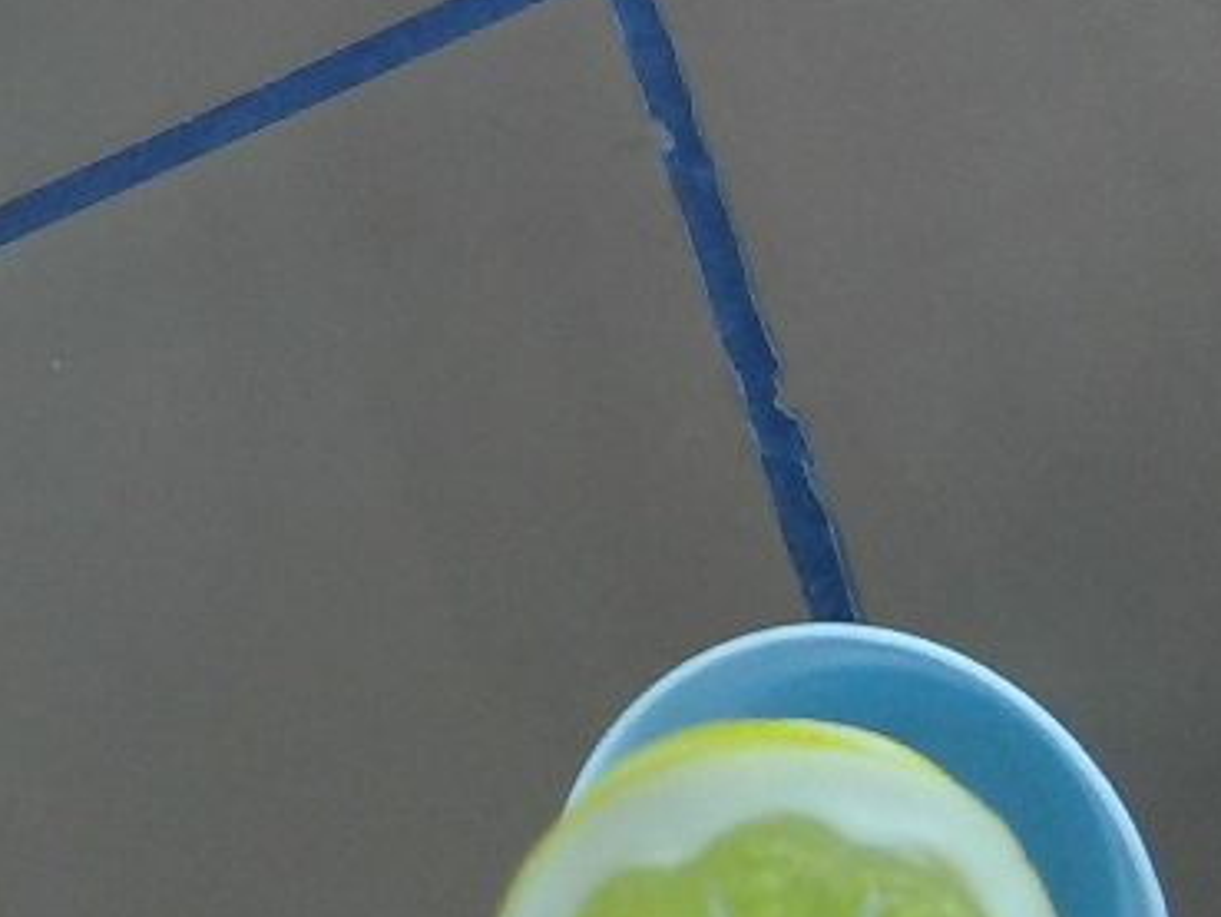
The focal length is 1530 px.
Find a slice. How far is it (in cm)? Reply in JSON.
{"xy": [766, 878], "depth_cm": 12.8}
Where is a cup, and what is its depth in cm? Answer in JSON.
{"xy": [881, 680], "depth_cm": 20.5}
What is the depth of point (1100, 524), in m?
0.266
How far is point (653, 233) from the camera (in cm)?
30.4
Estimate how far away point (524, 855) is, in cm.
28.6
